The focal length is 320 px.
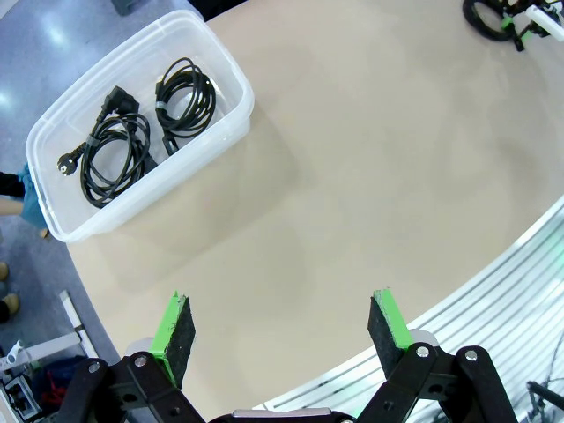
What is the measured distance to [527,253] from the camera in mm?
548

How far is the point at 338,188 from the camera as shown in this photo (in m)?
0.447

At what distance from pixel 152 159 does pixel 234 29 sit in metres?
0.267

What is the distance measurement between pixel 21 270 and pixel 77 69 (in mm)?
1260

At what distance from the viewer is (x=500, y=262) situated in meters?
0.547

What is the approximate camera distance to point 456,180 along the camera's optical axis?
0.433 metres

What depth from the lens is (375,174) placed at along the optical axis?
0.444m

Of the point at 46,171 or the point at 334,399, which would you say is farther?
the point at 334,399

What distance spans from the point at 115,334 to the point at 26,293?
1593mm

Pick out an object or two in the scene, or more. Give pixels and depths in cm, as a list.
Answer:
- bin (53, 225): 35.7 cm

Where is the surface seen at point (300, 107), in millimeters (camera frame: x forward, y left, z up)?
(461, -30, 165)

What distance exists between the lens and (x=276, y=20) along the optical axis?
479mm

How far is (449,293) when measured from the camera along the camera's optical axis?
0.421 m

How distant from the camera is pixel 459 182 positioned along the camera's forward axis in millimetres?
432

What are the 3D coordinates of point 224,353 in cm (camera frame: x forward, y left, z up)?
(44.2, 8.5, -20.2)

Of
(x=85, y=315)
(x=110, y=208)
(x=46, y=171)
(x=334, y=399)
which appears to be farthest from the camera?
(x=85, y=315)

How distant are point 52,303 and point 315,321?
65.84 inches

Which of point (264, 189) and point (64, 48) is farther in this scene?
point (64, 48)
